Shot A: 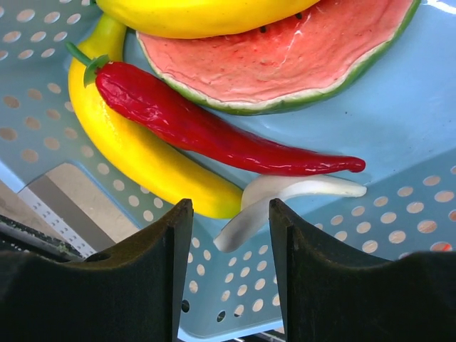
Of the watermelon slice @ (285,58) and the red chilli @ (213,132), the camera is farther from the red chilli.
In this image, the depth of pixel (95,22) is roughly 169 mm.
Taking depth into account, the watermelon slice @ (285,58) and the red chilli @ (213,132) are 57 mm apart.
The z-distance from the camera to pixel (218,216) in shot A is 198 mm.
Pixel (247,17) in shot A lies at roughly 126 mm from the camera.
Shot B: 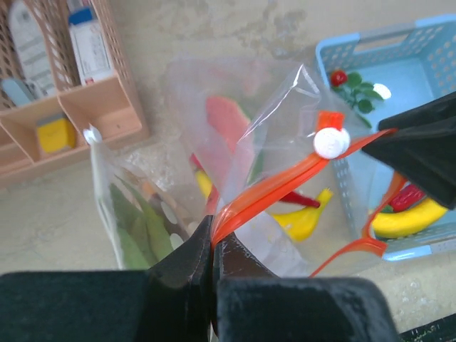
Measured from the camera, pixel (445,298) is 390 mm away.
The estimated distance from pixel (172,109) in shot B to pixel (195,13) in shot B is 179 mm.
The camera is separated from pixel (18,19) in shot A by 128 mm.
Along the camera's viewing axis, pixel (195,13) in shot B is 476 mm out.
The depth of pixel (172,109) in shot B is 444 mm.
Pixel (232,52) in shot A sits 146 mm from the camera.
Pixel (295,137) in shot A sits 185 mm from the camera.
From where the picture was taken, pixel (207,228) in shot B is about 119 mm away.
